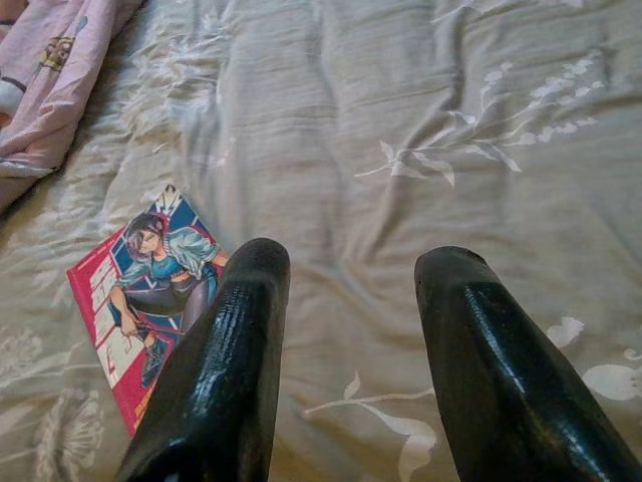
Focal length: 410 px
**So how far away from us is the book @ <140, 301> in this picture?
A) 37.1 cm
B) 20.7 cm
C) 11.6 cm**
A

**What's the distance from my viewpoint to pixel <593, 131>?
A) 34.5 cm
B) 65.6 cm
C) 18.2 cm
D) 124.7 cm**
A

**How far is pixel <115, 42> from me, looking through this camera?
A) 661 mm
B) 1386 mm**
A

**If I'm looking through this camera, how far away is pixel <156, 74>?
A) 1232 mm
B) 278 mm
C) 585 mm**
C

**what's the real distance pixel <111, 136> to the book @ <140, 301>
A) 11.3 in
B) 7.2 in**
A

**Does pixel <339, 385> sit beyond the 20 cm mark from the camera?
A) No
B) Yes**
B

